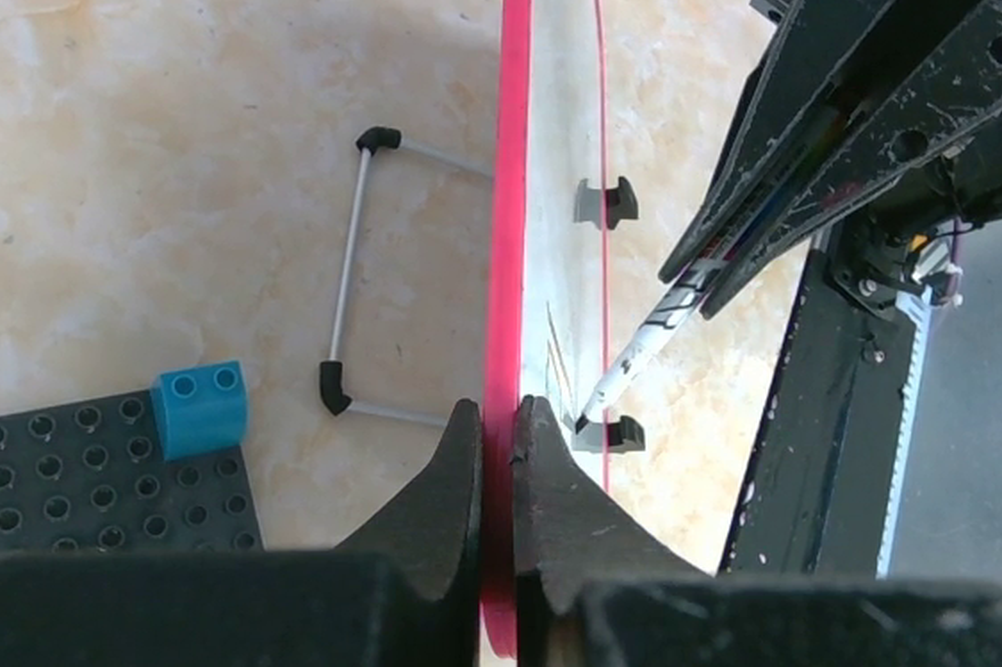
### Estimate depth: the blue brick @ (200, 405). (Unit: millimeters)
about 299mm

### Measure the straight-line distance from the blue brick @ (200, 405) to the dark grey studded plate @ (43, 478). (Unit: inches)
about 2.5in

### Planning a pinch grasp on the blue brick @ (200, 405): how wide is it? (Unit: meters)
about 0.034m

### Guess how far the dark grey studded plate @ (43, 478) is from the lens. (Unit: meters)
about 0.291m

